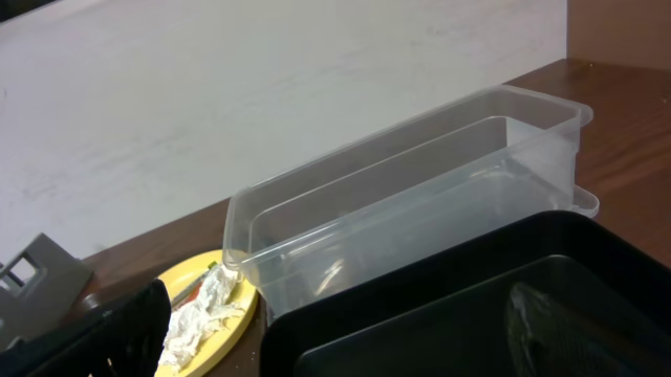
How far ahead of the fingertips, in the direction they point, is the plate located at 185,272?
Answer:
That'd be 27.8 centimeters.
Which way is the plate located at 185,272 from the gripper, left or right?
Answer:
For the plate located at 185,272, it's left.
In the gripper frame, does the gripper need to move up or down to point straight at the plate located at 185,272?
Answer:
You'd move down.
